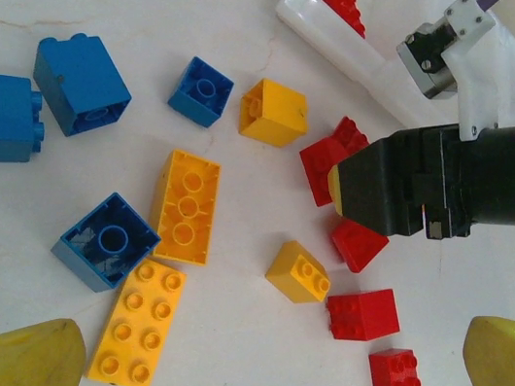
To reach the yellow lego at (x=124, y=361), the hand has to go left.
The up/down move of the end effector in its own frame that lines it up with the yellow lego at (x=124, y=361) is 3.4 in down.
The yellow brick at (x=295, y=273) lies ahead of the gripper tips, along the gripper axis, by 5.0 in.
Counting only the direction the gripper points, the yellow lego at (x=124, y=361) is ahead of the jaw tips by 2.6 in.
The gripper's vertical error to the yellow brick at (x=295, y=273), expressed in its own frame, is 3.0 in down.
